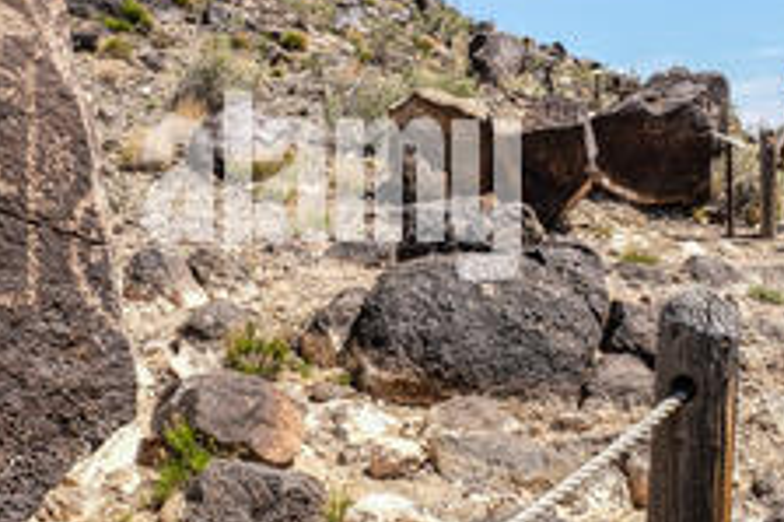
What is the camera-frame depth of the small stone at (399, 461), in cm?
497.3
